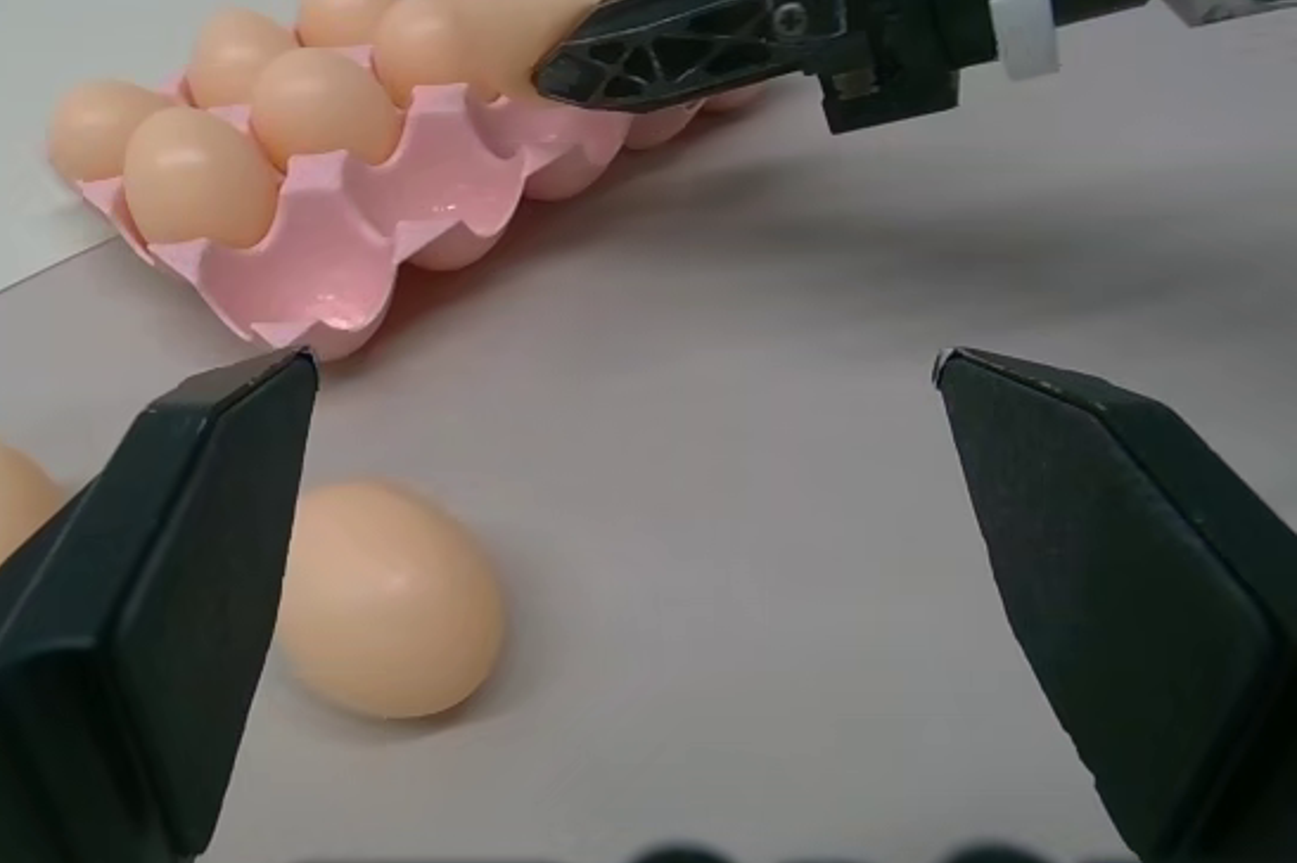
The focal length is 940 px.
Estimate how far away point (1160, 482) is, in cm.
6.9
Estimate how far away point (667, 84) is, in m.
0.23
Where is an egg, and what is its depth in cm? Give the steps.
Location: (392, 608)
Opposite edges: (376, 718), (413, 493)
Size in the image = √((413 - 376)² + (718 - 493)²) = 228 px
True size ≈ 4.0 cm
Depth = focal length × true size / size in the image = 940 × 4.0 / 228 = 16.5 cm
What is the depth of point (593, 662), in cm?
18.0
